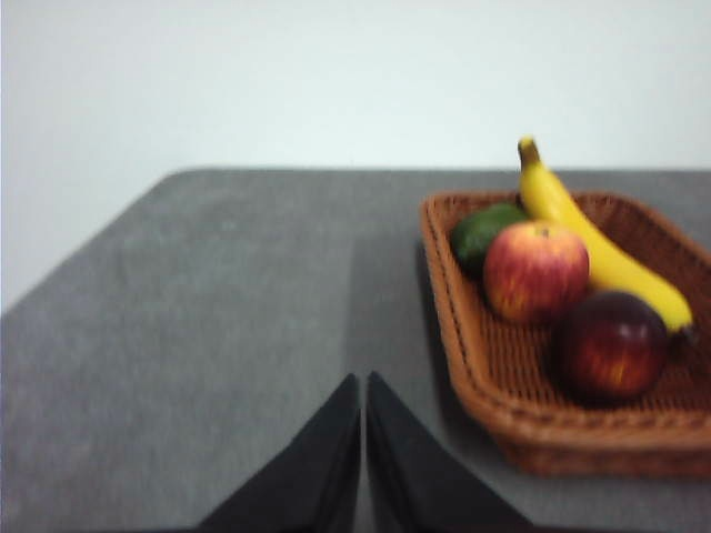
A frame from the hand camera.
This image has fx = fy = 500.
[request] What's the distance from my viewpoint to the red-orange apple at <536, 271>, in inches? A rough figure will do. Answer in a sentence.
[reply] The depth of the red-orange apple at <536, 271> is 13 in.
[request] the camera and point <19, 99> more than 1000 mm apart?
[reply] nope
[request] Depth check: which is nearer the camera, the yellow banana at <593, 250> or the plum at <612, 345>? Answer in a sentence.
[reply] Looking at the yellow banana at <593, 250> and the plum at <612, 345>, the camera sits closer to the plum.
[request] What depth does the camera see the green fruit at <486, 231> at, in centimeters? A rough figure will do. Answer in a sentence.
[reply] In camera coordinates, the green fruit at <486, 231> has a depth of 40 cm.
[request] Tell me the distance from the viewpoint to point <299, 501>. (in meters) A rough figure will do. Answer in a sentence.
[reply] From the lens, point <299, 501> is about 0.07 m away.
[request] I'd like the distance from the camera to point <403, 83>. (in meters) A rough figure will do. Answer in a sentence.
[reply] The range from the camera to point <403, 83> is 0.69 m.
